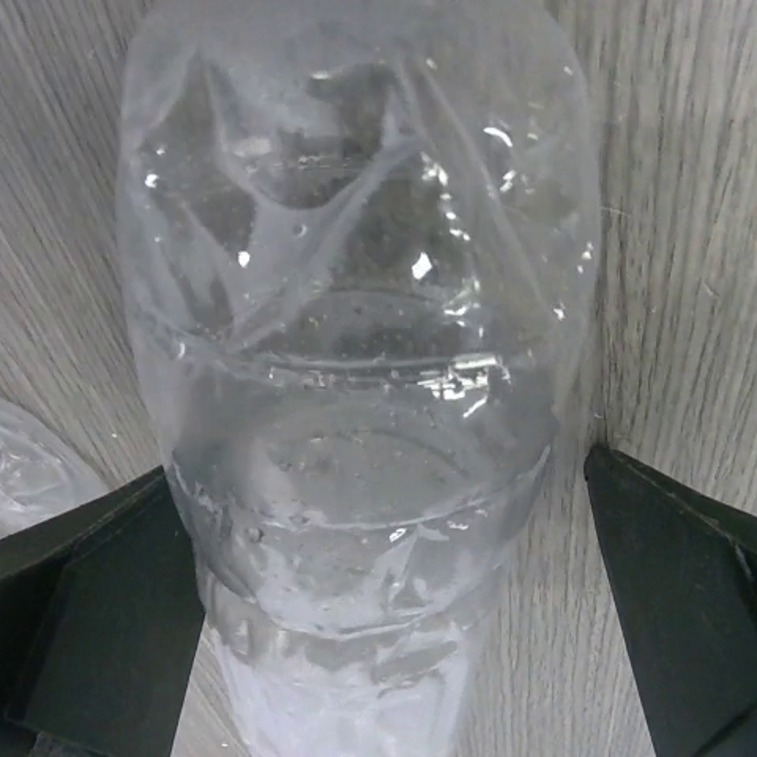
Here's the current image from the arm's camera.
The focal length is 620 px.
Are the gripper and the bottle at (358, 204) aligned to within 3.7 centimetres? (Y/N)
N

